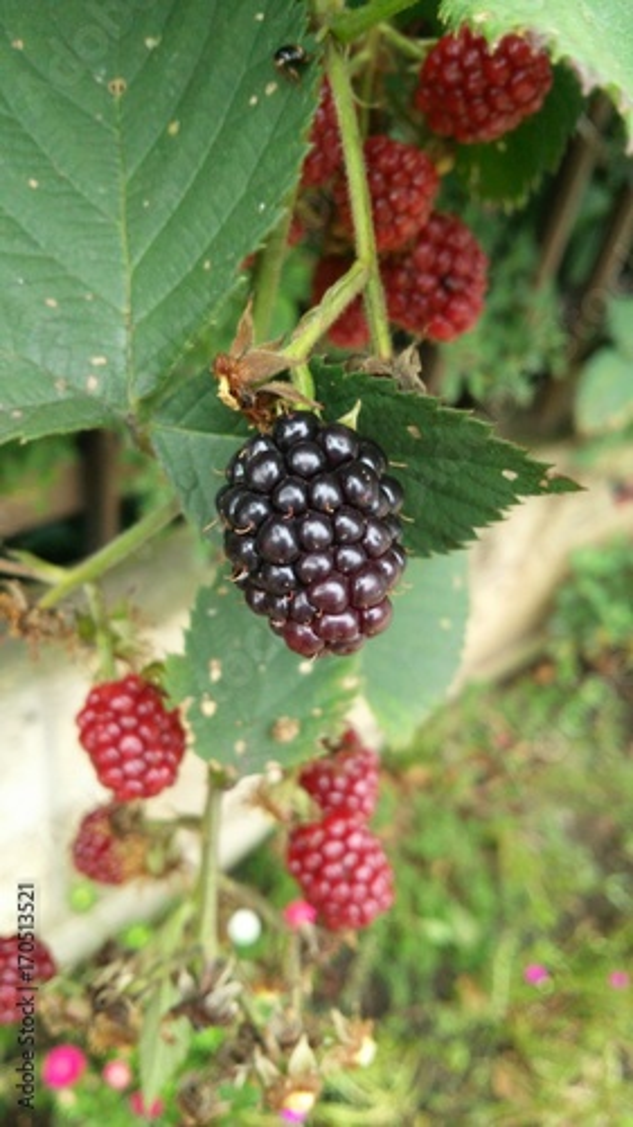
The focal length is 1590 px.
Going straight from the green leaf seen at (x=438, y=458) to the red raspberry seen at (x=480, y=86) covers 5.3 centimeters.
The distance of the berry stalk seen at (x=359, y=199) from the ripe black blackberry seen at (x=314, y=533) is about 4.3 centimeters.
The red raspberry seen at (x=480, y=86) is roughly 1.8 centimeters across.
